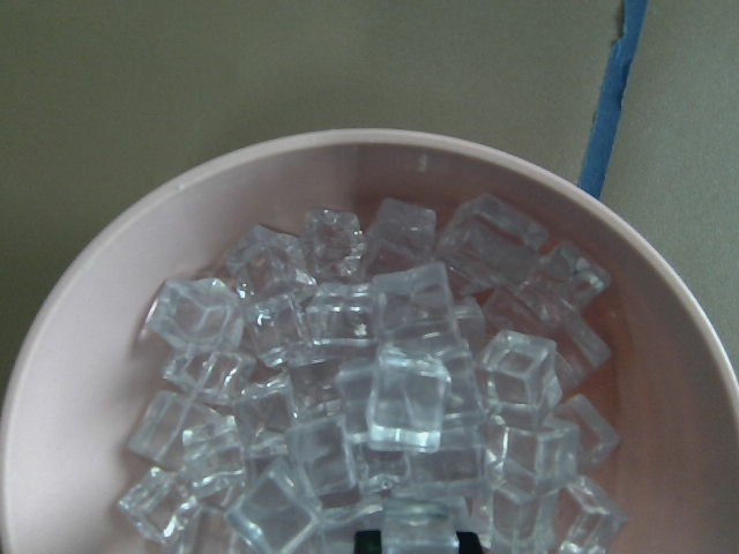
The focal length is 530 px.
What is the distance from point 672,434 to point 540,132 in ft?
0.419

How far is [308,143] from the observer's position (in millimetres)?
130

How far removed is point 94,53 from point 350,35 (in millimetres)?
111

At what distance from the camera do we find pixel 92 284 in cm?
14.3

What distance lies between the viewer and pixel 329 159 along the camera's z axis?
140 mm

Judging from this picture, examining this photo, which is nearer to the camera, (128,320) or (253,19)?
(128,320)

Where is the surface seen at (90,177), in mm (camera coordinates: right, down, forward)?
(-124, -43, 235)

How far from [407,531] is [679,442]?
84mm

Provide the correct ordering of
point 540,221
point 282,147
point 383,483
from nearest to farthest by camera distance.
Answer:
point 282,147
point 540,221
point 383,483

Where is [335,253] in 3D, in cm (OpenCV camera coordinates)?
(-1.2, -0.8, 18.7)

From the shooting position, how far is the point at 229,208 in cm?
15.9

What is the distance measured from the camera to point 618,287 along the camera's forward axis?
0.153 m

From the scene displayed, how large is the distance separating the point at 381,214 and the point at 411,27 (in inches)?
3.67

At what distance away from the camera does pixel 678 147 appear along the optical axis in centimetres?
22.3

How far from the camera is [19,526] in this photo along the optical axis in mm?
147

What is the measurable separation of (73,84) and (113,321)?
0.421 feet

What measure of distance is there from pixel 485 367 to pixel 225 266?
0.095 m

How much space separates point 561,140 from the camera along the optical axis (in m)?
0.225

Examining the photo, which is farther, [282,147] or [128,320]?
[128,320]

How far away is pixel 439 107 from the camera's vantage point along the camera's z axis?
226 mm

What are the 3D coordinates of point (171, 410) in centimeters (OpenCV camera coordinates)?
(-7.3, 4.9, 19.4)

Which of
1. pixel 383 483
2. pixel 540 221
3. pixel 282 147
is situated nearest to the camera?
pixel 282 147

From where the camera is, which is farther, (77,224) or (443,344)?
(77,224)
